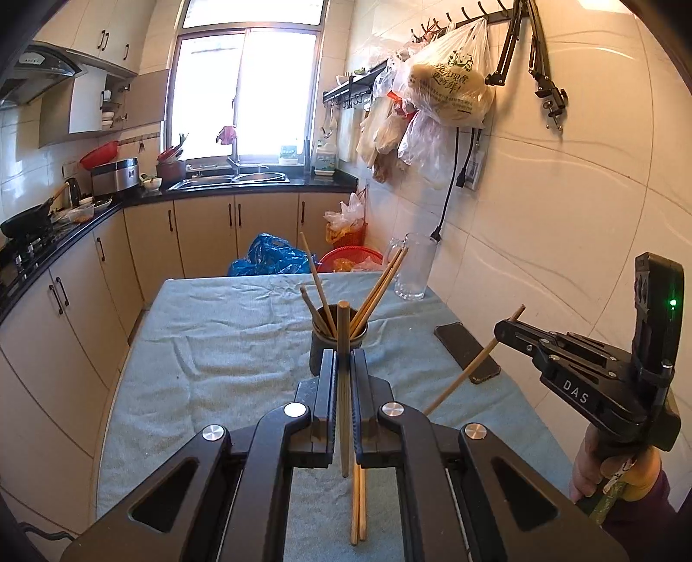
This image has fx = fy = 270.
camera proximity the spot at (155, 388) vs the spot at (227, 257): the spot at (155, 388)
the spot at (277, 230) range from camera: 151.1 centimetres
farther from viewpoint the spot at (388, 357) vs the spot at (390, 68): the spot at (390, 68)
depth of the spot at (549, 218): 44.4 centimetres
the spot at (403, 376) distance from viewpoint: 43.5 centimetres
